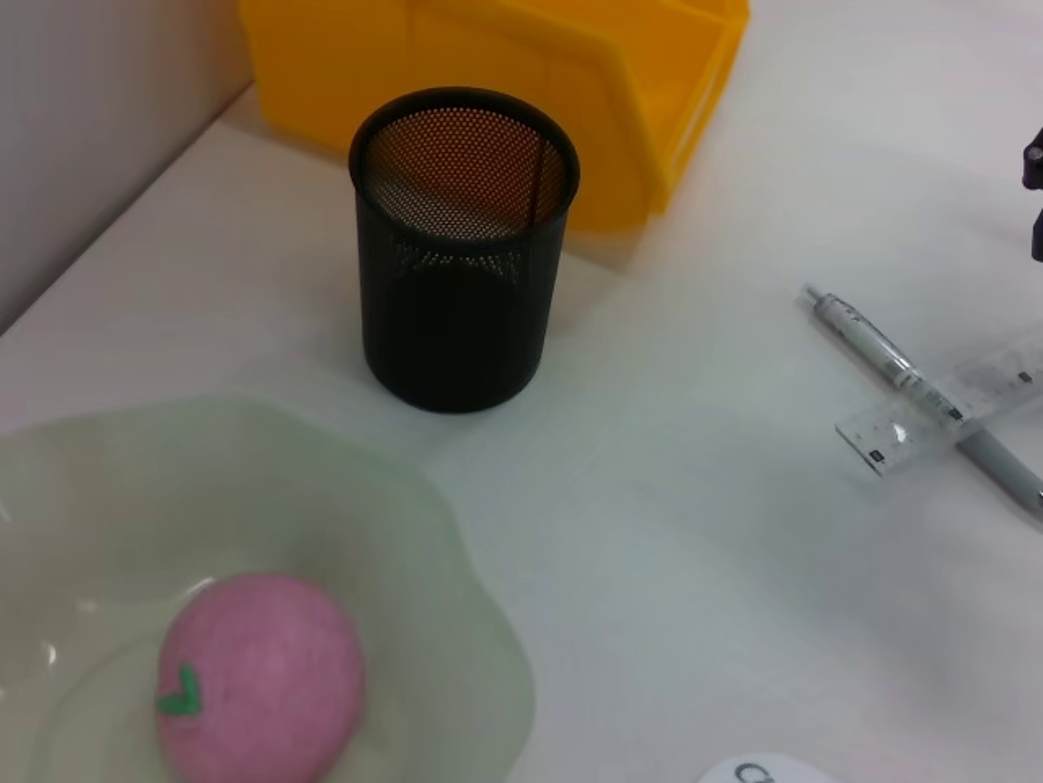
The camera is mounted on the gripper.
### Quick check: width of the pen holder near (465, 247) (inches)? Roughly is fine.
3 in wide.

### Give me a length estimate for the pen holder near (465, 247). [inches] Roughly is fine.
I'd say 5 in.

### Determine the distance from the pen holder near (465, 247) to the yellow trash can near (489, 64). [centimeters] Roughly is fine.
12 cm or so.

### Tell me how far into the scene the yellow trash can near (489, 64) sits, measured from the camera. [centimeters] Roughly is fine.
Looks like 41 cm.

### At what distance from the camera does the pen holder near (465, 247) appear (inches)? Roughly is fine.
Roughly 13 in.

